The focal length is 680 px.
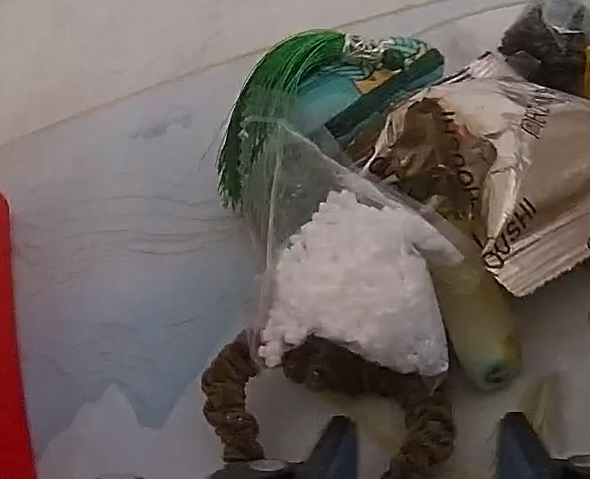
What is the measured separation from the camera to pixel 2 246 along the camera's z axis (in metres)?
0.275

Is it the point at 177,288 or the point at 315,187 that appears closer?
the point at 315,187

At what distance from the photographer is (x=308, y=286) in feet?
0.563

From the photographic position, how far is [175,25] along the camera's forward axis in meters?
0.391

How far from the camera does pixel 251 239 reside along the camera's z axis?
0.240 meters

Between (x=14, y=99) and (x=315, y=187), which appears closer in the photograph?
(x=315, y=187)

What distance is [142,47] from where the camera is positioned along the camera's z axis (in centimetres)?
38.3

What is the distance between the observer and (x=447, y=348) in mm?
179

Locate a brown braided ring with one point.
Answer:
(415, 440)

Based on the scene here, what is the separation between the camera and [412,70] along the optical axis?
0.218 metres

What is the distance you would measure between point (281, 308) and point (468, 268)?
1.91 inches

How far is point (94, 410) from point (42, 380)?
0.099 ft

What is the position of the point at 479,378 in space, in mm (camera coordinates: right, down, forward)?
(46, 35, 163)

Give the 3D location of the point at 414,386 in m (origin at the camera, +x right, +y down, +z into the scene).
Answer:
(0.030, 0.038, 0.171)

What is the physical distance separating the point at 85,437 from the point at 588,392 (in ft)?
0.502

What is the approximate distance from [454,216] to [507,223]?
0.067 ft

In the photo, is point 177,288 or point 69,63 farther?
point 69,63

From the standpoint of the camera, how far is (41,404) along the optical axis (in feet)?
0.728
